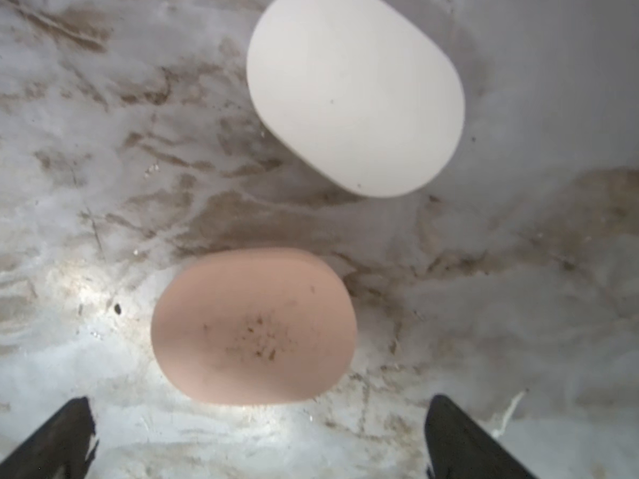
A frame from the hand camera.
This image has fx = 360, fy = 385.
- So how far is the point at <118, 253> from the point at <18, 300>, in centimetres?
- I'd say 4.4 centimetres.
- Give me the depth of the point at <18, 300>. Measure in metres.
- The depth is 0.118 metres.
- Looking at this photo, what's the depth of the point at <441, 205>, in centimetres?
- About 12.5 centimetres.
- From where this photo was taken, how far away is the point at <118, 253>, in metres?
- I'd estimate 0.118 metres.
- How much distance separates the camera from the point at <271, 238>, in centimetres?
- Roughly 12.2 centimetres.
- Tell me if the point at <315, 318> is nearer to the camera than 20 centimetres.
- Yes.
